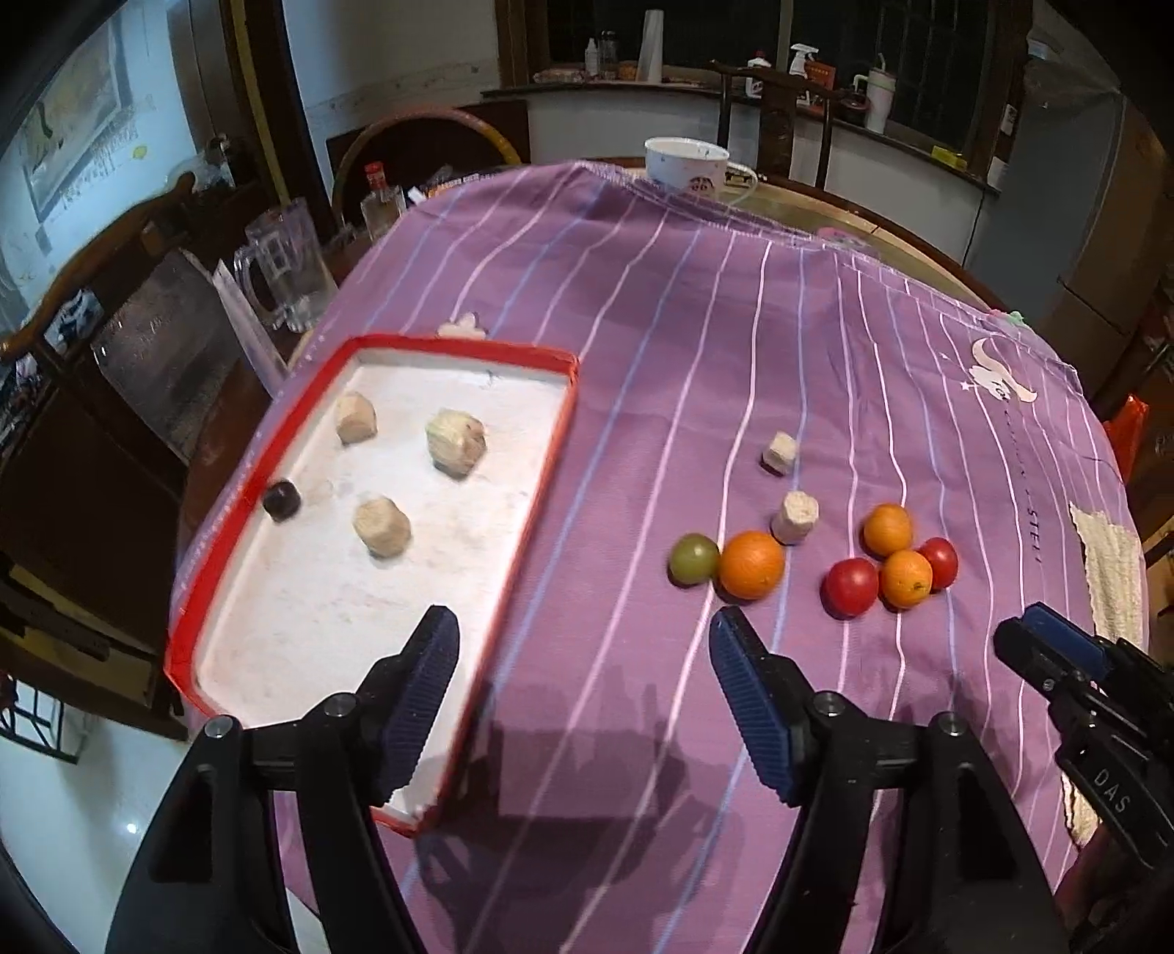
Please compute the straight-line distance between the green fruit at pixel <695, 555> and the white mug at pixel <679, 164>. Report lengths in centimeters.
43.5 centimeters
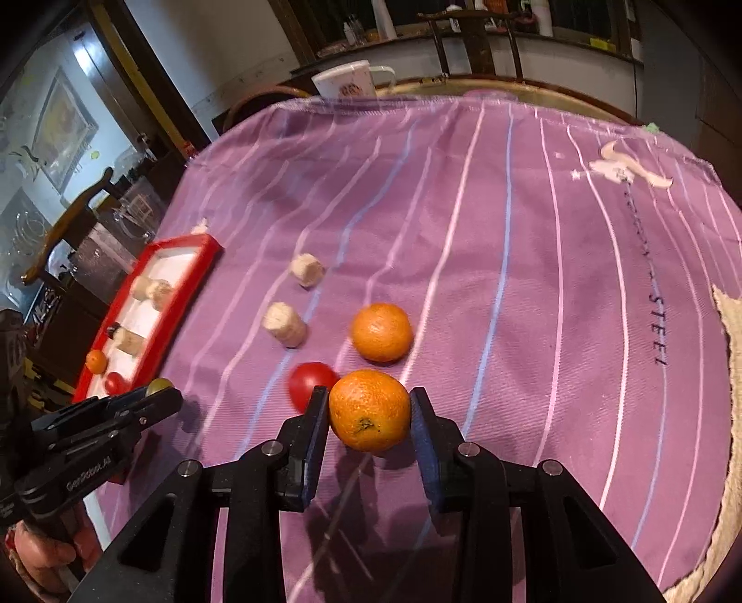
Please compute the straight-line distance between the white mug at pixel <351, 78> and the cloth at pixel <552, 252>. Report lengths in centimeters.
40.4 centimeters
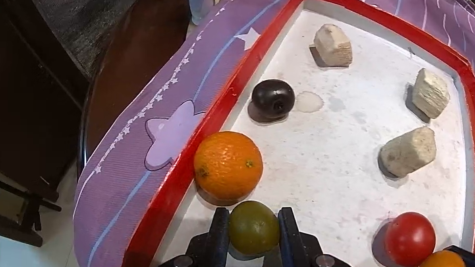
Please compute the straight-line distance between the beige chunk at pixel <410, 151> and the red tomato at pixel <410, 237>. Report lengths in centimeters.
4.9 centimeters
